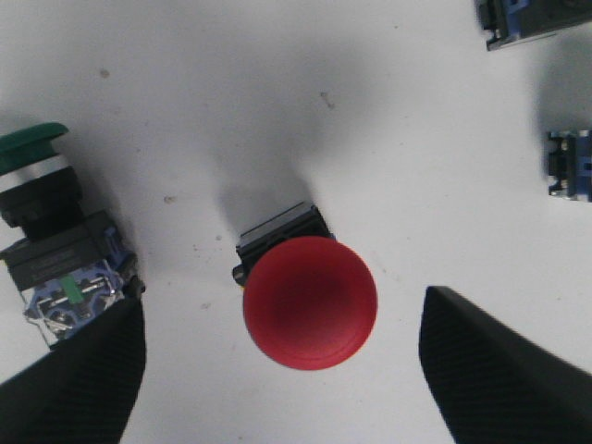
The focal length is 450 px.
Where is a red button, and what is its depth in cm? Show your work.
Position in the image: (311, 304)
Edges: (243, 303), (376, 303)
Apparent span = 376 - 243 = 133 px
Actual span ~ 3.8 cm
Distance from the camera = focal length * actual span / apparent span = 450 * 3.8 / 133 = 12.9 cm
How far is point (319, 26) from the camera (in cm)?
20.1
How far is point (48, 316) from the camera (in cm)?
16.5
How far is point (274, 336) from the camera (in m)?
0.126
